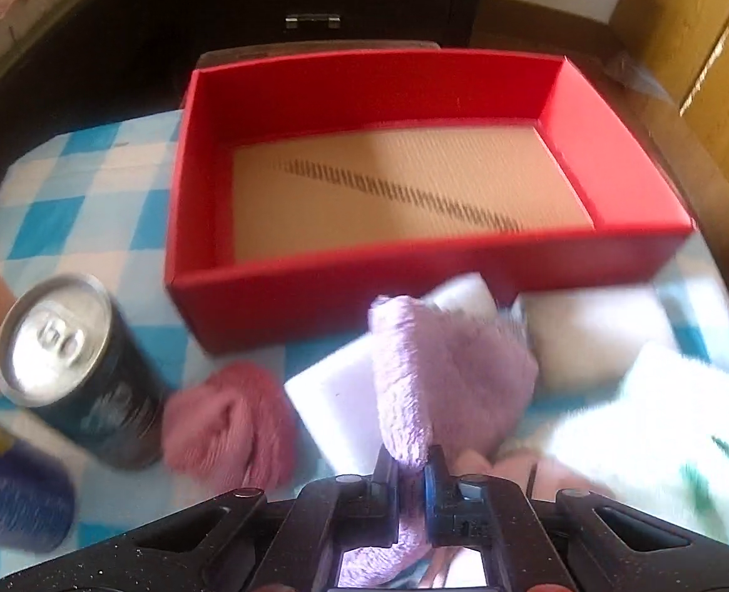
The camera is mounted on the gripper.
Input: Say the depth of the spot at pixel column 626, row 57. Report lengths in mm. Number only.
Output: 926
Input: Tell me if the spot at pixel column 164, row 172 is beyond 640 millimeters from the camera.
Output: nope
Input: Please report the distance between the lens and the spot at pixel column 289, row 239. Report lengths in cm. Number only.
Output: 28.8
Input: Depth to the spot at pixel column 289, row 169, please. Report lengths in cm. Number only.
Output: 32.3
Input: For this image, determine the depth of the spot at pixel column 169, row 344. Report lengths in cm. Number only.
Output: 24.5
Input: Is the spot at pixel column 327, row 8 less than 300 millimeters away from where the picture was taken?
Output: nope
